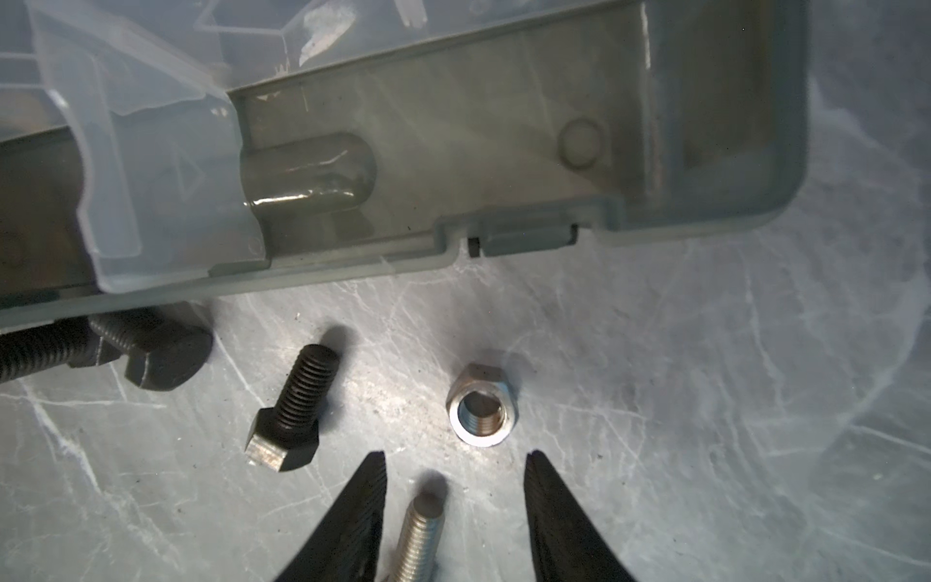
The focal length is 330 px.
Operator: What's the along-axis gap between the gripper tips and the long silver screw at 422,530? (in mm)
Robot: 10
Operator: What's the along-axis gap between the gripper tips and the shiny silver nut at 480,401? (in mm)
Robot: 31
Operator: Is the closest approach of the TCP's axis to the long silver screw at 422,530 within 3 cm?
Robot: no
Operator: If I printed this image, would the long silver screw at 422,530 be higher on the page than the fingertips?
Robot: no
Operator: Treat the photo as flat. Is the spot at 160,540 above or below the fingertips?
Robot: below
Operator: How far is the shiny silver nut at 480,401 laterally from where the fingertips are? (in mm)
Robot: 11 to the right
